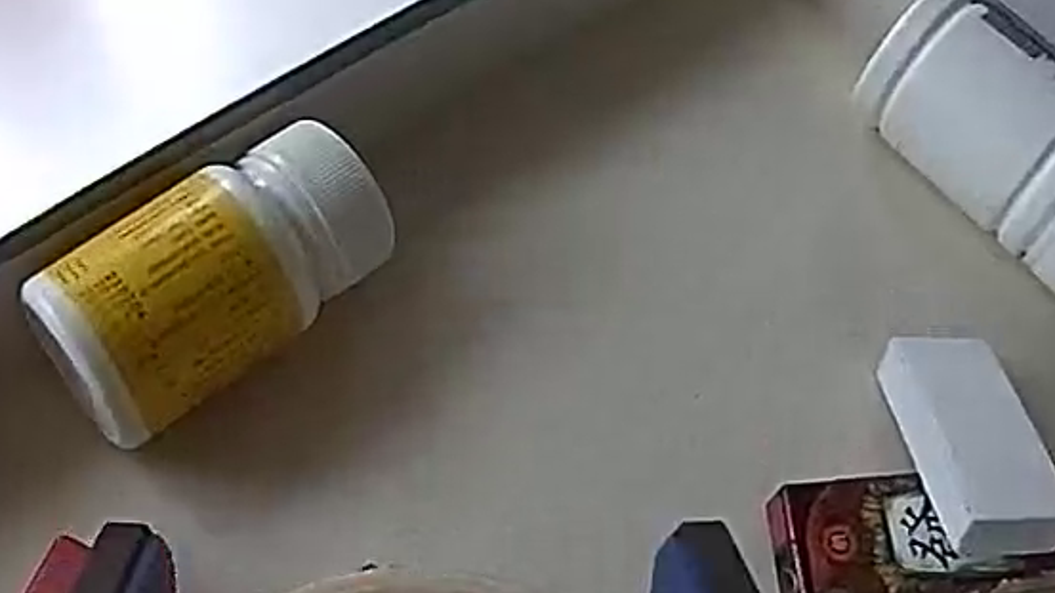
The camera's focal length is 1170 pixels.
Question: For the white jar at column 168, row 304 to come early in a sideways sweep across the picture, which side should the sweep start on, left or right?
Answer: left

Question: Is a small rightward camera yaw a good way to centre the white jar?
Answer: no

